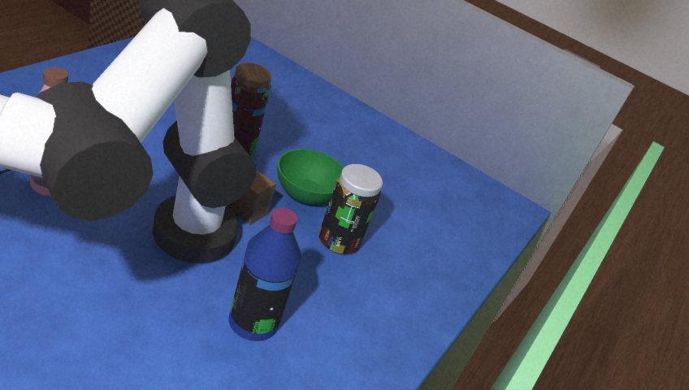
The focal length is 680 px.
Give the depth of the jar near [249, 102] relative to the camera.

108.7 centimetres.

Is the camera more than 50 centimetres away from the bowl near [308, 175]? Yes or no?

Yes.

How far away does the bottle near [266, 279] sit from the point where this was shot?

79.6 centimetres.

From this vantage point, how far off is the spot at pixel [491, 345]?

228.1 centimetres.

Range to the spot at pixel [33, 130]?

58.8 centimetres.

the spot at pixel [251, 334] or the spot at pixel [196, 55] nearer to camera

The spot at pixel [196, 55].

